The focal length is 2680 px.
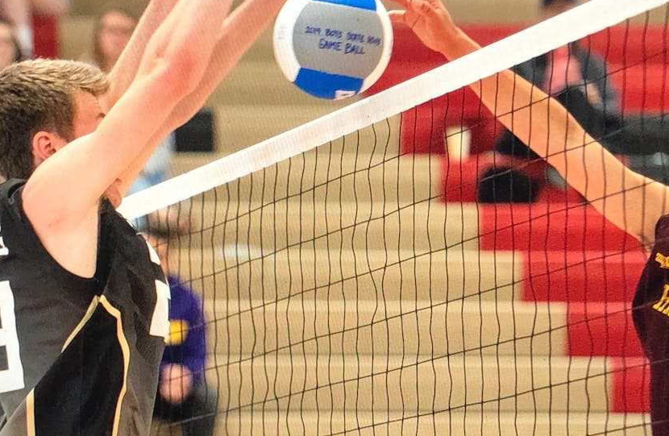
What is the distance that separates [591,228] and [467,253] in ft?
2.44

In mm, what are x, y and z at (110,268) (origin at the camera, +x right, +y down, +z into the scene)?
(-500, 113, 5994)

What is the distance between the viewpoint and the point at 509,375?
13605 mm

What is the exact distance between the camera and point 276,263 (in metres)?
15.0

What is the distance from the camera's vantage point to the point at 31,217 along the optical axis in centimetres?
583

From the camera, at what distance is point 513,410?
1377cm

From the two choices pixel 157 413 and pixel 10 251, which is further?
pixel 157 413

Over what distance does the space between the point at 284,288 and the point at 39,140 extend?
8966 millimetres

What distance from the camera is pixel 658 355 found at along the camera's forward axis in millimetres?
6862

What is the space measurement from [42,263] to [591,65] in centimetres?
989

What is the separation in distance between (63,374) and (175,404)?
22.6 ft

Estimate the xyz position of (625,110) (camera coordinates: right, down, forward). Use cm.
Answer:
(182, -67, 1677)

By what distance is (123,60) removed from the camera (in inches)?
302

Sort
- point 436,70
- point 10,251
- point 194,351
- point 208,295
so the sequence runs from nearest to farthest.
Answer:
point 10,251 → point 436,70 → point 194,351 → point 208,295

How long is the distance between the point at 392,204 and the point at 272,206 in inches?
29.4

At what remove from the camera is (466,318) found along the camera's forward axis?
567 inches

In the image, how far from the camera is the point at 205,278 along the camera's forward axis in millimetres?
14732

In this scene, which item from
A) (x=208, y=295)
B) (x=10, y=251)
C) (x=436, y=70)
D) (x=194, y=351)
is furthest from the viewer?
(x=208, y=295)

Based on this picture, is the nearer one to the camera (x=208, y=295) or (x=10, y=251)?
(x=10, y=251)

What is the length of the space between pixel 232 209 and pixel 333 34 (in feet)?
27.8

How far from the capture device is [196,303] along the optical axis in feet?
42.8

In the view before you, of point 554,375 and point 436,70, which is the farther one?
point 554,375

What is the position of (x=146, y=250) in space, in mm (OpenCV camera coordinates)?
(-429, 74, 6134)
